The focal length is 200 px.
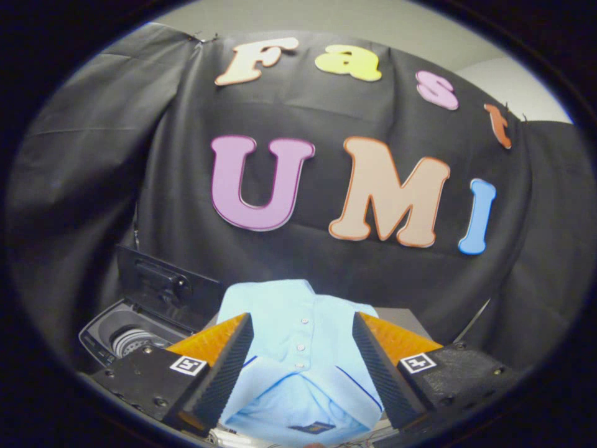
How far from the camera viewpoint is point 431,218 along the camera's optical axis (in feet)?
1.561

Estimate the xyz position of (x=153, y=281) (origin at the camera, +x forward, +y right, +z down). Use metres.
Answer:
(0.369, -0.341, 0.148)

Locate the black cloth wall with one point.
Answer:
(91, 155)

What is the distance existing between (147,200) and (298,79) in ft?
2.037

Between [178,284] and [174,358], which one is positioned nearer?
[174,358]

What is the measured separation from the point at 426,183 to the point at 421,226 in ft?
0.445

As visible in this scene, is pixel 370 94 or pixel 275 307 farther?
pixel 370 94

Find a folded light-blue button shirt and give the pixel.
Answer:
(298, 355)

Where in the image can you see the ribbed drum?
[132, 340]

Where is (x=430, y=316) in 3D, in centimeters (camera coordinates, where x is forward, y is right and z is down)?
(52.7, 45.5, 36.4)

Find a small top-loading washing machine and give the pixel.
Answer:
(106, 340)

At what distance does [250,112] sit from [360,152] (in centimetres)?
32.8

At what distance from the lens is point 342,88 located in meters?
0.442

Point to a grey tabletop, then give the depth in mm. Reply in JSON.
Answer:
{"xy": [402, 319], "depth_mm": 308}

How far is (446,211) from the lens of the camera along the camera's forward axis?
47.1 centimetres

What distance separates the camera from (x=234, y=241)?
1.835ft

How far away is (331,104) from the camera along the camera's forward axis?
0.456 m

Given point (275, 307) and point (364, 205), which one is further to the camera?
point (364, 205)

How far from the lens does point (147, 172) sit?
0.497m

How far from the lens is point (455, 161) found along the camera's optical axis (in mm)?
441

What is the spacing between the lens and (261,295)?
297mm

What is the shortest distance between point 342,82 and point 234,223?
565 mm

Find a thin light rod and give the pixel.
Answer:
(472, 322)
